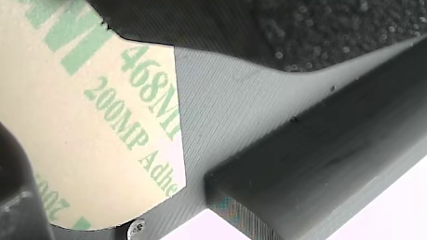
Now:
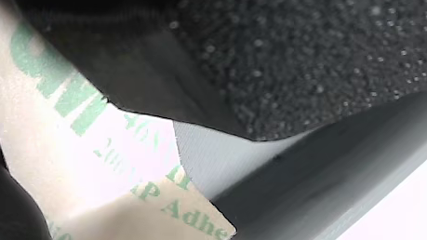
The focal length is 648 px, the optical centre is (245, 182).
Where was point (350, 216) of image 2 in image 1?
[375, 185]
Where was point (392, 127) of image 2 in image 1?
[418, 93]
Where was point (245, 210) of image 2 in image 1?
[259, 175]
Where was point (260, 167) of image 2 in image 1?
[276, 129]
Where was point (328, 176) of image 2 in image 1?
[351, 141]
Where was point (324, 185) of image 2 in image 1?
[346, 150]
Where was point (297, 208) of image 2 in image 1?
[317, 174]
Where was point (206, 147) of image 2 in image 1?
[218, 101]
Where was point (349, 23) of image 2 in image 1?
out of view
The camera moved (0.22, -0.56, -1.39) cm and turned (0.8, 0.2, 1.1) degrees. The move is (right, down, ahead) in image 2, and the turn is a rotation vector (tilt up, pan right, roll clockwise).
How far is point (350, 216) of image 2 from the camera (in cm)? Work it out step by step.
In image 1: (375, 185)
Lens distortion: small
Without the rotation = (375, 185) rotated by (-0.8, -0.2, -1.1) degrees = (373, 192)
Parallax in y = 192 - 216 = -24 px
Pixels from centre = 192 - 182 = 10 px
Depth = (focal length * move down - pixels from centre * move ahead) / parallax = (648 * (-0.56) - 10 * (-1.39)) / (-24) = (-362.88 - (-13.9)) / (-24) = -348.98 / (-24) = 14.5 cm
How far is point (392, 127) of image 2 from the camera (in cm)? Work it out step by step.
In image 1: (418, 93)
Lens distortion: too large to triangulate
Depth: about 15.2 cm
